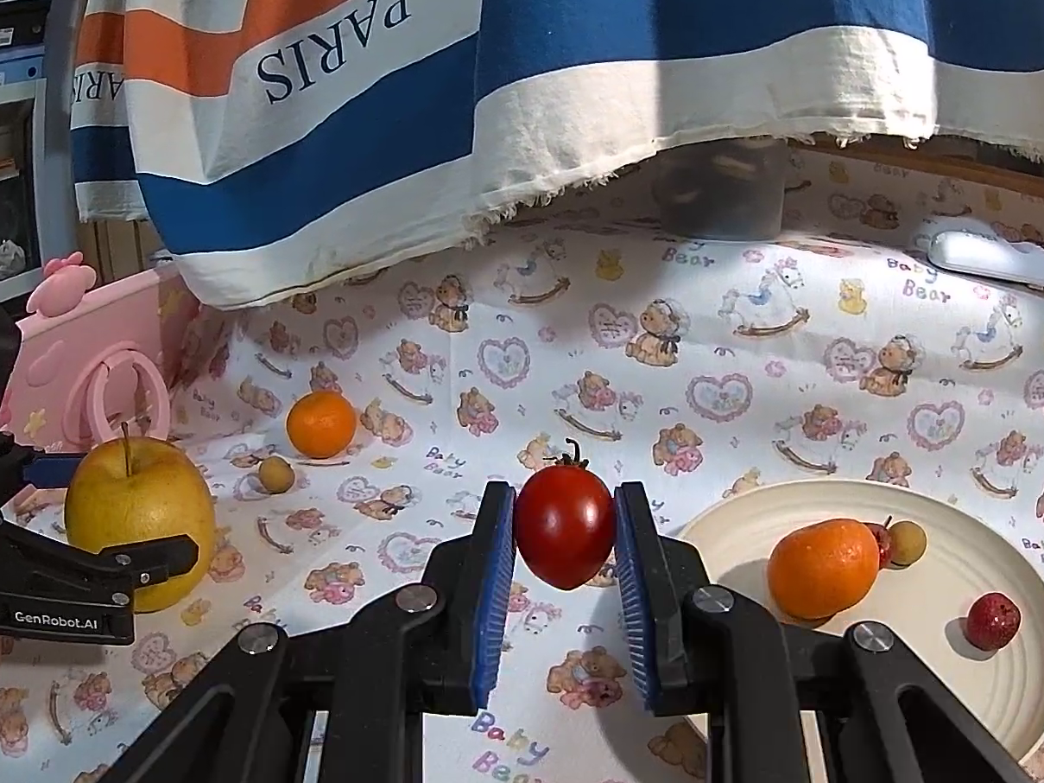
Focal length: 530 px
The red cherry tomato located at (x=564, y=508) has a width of 2.6cm.
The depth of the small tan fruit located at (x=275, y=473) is 29.1cm.
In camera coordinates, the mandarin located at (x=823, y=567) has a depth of 18.0cm.
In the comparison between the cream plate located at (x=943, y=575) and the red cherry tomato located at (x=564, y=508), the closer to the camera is the red cherry tomato.
